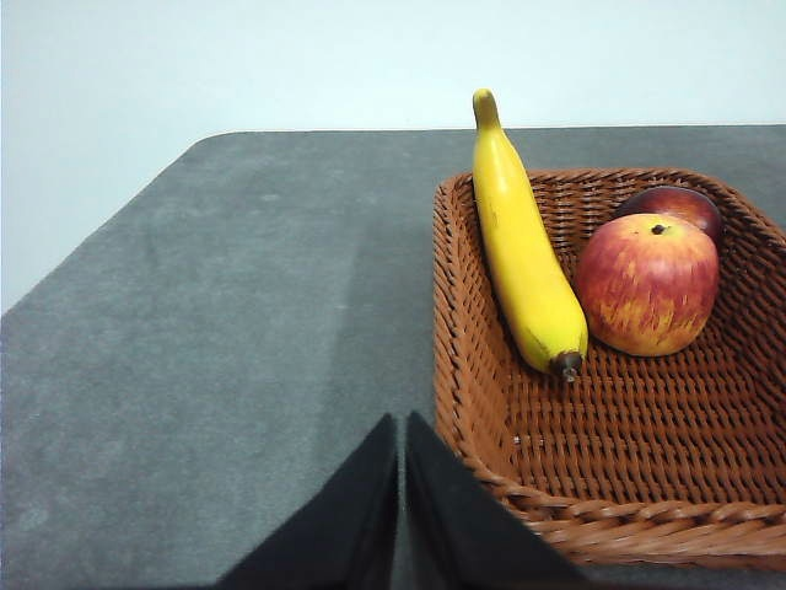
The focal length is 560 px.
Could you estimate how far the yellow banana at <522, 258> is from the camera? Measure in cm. 31.5 centimeters.
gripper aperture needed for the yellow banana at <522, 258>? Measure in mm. 37 millimeters.
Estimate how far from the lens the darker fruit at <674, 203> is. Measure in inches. 12.9 inches.
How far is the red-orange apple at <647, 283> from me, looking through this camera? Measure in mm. 275 millimeters.
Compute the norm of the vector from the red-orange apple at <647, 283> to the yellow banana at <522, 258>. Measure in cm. 6.8 centimeters.
